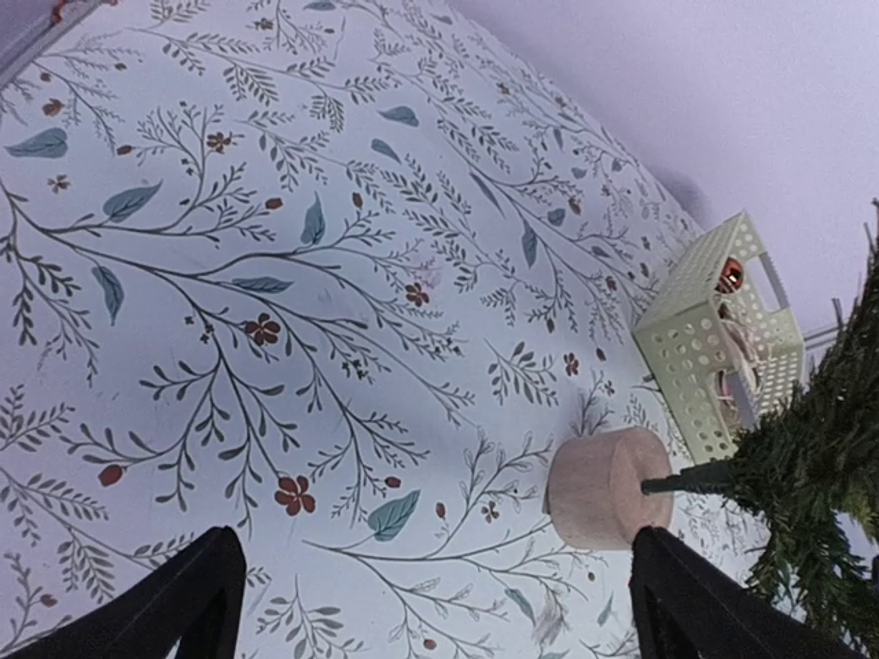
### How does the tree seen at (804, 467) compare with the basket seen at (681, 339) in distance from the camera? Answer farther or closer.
closer

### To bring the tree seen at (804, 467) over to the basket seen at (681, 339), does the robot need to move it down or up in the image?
up

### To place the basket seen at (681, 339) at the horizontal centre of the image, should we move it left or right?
left

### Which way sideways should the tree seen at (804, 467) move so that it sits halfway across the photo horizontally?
left

